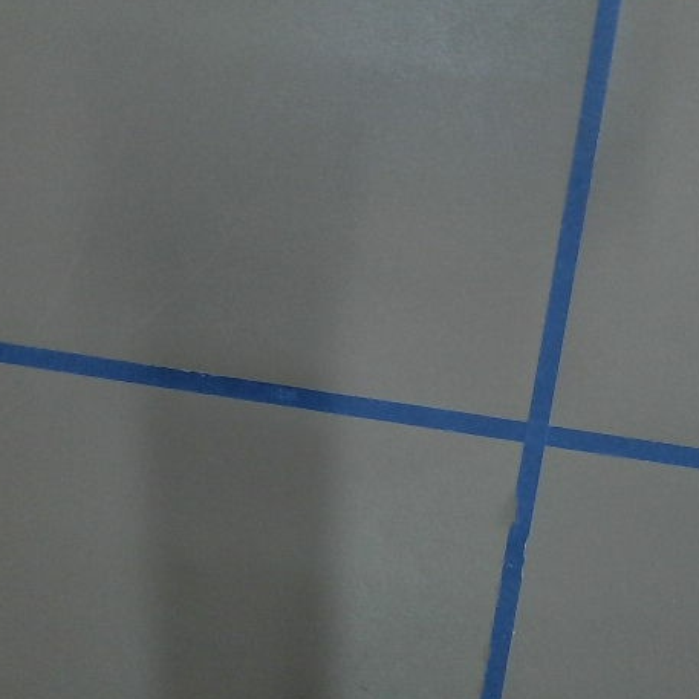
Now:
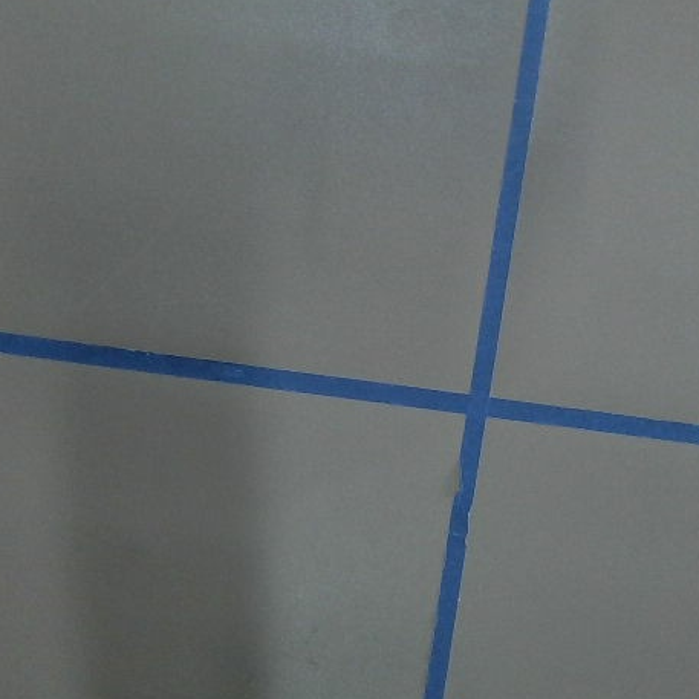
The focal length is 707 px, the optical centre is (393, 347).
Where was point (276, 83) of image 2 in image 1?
[332, 102]
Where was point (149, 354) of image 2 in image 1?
[204, 375]
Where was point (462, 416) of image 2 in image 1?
[520, 445]
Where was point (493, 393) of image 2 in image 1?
[552, 421]
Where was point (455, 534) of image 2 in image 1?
[510, 565]
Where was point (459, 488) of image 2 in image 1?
[516, 518]
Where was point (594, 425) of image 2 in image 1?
[660, 457]
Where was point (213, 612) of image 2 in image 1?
[265, 633]
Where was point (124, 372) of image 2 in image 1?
[181, 393]
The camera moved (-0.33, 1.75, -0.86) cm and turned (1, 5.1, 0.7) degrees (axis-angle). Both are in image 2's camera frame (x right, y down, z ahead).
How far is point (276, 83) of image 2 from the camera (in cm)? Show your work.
Match in image 1: (332, 102)
Lens distortion: small
Corrected for the turn = (332, 102) rotated by (-1, -5.1, -0.7) degrees = (266, 114)
Disparity in y = 114 − 83 = 31 px
Pixels from centre = 114 − 347 = -233 px
Depth = (focal length × move down − pixels from centre × move ahead) ÷ disparity = (707 × 1.75 − (-233) × (-0.86)) ÷ 31 = (1237.25 − 200.38) ÷ 31 = 1036.87 ÷ 31 = 33.4 cm
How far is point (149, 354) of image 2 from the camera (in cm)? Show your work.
Match in image 1: (204, 375)
Lens distortion: small
Corrected for the turn = (204, 375) rotated by (-1, -5.1, -0.7) degrees = (135, 391)
Disparity in y = 391 − 354 = 37 px
Pixels from centre = 391 − 347 = 44 px
Depth = (focal length × move down − pixels from centre × move ahead) ÷ disparity = (707 × 1.75 − 44 × (-0.86)) ÷ 37 = (1237.25 − (-37.84)) ÷ 37 = 1275.09 ÷ 37 = 34.5 cm
